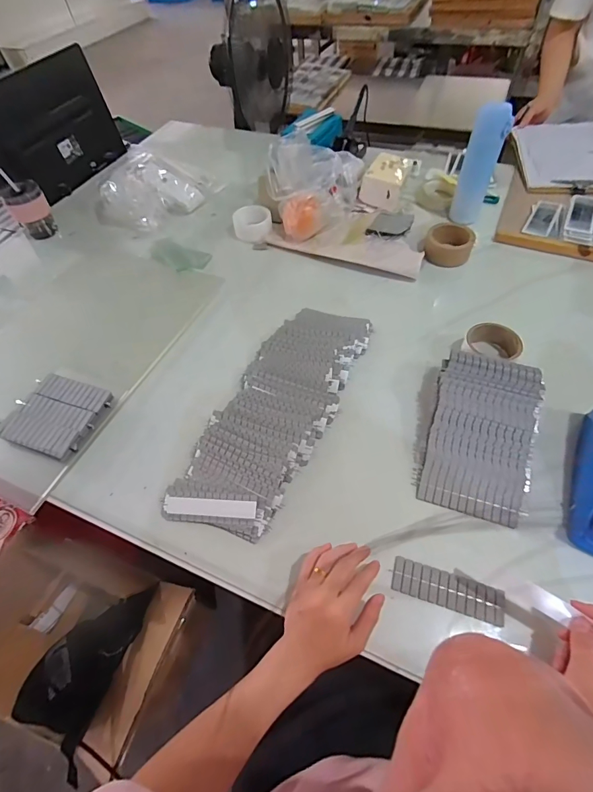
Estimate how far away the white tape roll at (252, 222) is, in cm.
87.3
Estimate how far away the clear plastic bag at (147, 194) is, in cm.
94.4
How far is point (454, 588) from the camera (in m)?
0.449
